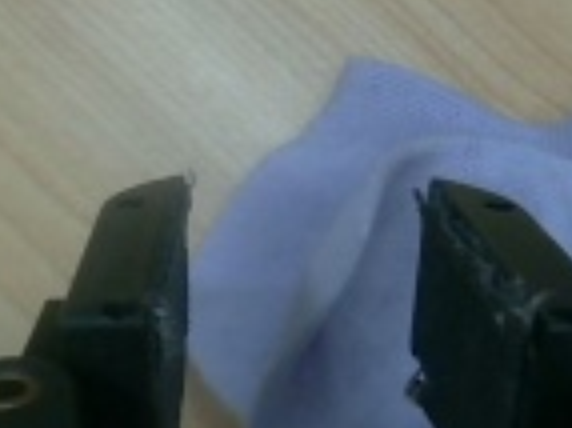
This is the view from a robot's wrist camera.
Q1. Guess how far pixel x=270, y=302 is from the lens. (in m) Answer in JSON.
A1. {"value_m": 0.142}

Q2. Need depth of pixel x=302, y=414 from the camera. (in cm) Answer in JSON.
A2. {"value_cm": 10.8}

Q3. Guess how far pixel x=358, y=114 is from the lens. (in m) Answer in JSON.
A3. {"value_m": 0.162}

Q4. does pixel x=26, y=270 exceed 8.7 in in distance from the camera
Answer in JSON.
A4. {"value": false}

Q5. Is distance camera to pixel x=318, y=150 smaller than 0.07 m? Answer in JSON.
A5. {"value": false}

